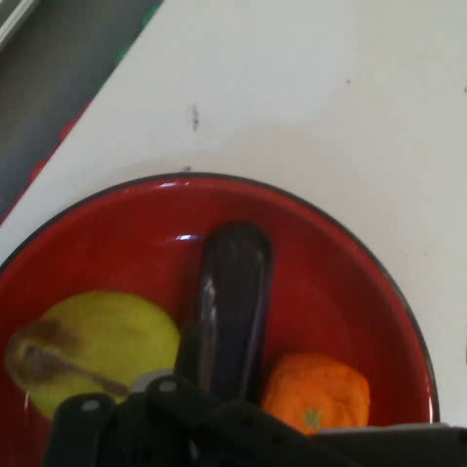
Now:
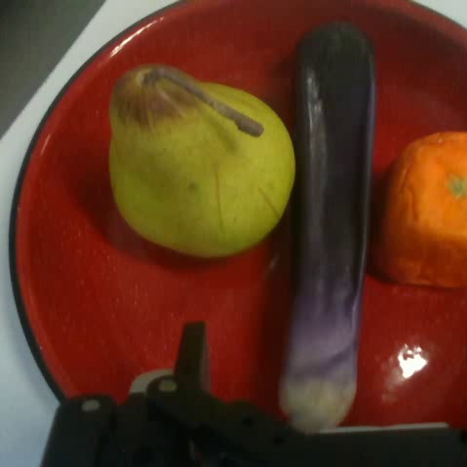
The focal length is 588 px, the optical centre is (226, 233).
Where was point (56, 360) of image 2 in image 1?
out of view
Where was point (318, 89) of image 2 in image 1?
[214, 295]
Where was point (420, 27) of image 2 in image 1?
[319, 232]
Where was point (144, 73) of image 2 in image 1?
[27, 345]
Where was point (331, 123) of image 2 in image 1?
[220, 332]
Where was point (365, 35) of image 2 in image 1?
[263, 244]
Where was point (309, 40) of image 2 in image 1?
[213, 245]
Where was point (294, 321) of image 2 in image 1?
out of view
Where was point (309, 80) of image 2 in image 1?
[206, 287]
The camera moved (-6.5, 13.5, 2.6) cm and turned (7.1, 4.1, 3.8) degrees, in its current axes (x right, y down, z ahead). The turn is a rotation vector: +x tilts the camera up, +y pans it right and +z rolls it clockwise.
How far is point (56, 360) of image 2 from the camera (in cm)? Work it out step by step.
Match in image 1: out of view, so can't triangulate
Estimated depth ≈ 23.3 cm
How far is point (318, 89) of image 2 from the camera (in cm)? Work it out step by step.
Match in image 1: (214, 295)
Lens distortion: small
With the camera's turn undone = (214, 295) rotated by (-7.1, -4.1, -3.8) degrees = (178, 373)
Parallax in y = 373 − 89 = 284 px
Pixels from centre = 373 − 233 = 140 px
Depth = (focal length × move down − pixels from centre × move ahead) ÷ parallax = (588 × 13.5 − 140 × 2.6) ÷ 284 = (7938 − 364) ÷ 284 = 7574 ÷ 284 = 26.7 cm
